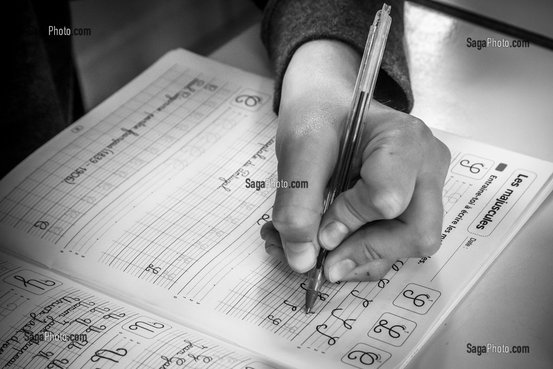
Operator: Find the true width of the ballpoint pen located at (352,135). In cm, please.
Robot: I'd estimate 0.7 cm.
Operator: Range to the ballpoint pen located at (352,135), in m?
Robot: It's roughly 0.334 m from the lens.
